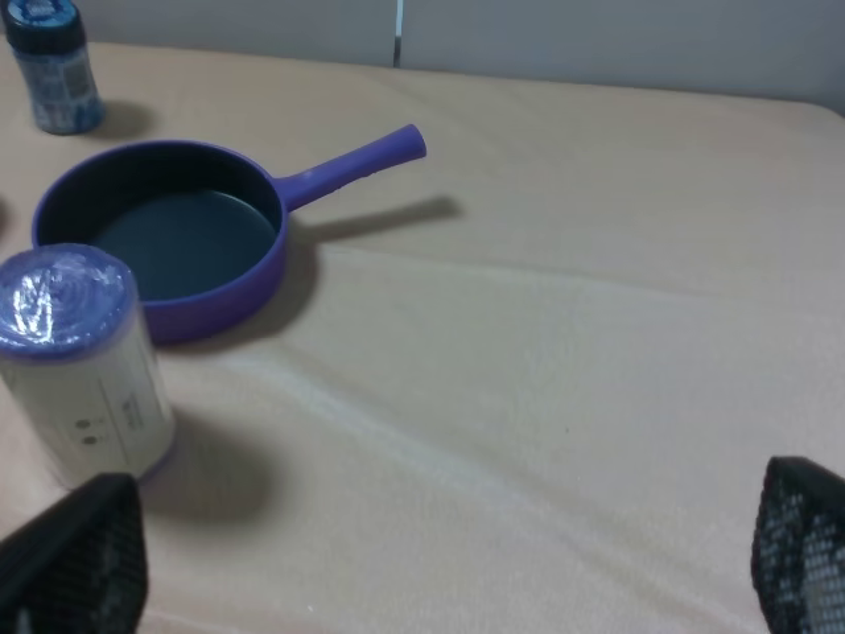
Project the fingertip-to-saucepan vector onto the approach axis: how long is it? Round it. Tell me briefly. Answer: About 41 cm.
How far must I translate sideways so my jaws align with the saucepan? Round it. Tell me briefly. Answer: 15 cm left, more or less.
